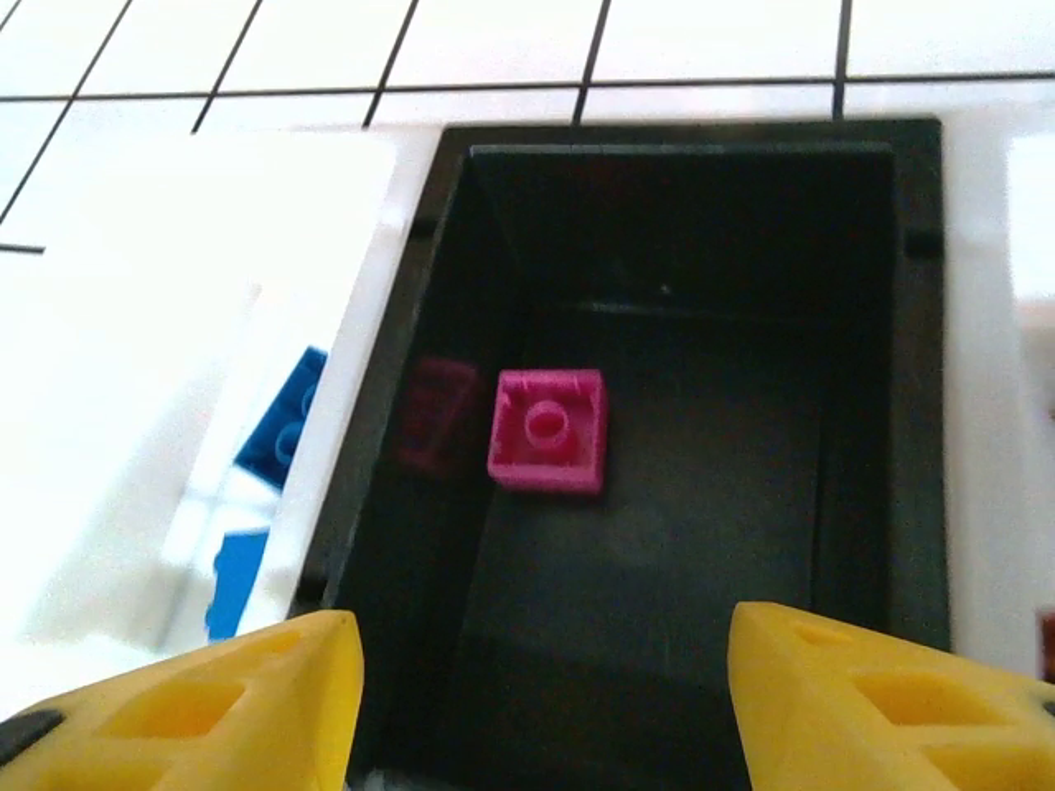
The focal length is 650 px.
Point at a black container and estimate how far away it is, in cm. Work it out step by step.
Position in the image: (874, 414)
Edges: (337, 462), (942, 452)
Size in pixels = √((942 − 337)² + (462 − 452)²) = 605 px
Physical size ≈ 11.9 cm
Distance = focal length × physical size / size in pixels = 650 × 11.9 / 605 = 12.8 cm
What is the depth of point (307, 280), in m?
0.26
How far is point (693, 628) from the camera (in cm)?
18.3
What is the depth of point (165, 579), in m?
0.23
